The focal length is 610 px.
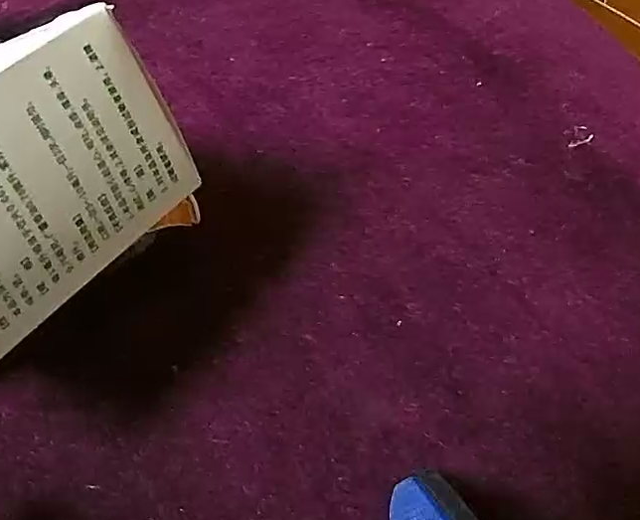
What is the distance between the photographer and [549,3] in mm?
214

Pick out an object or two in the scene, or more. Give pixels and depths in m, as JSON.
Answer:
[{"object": "maroon tabletop", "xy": [347, 207], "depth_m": 0.163}]

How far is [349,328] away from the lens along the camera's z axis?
14.2cm

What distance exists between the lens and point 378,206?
0.16 meters

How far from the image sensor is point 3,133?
0.300ft

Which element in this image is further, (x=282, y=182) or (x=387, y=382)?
(x=282, y=182)

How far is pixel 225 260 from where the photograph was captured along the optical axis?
0.15 m

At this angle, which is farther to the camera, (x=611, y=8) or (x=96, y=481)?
(x=611, y=8)

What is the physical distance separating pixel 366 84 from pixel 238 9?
69 millimetres

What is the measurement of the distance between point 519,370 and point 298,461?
0.05 m

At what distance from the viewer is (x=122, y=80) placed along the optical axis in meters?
0.11

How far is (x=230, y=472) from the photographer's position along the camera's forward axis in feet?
0.40

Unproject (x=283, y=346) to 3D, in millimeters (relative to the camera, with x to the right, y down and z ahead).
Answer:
(-8, 20, 140)

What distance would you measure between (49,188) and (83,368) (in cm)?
5.6

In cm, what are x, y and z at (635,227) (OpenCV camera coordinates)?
(8.9, -1.0, 15.4)

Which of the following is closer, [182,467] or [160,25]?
[182,467]

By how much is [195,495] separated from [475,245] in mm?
91

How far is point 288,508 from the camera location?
11.8 centimetres
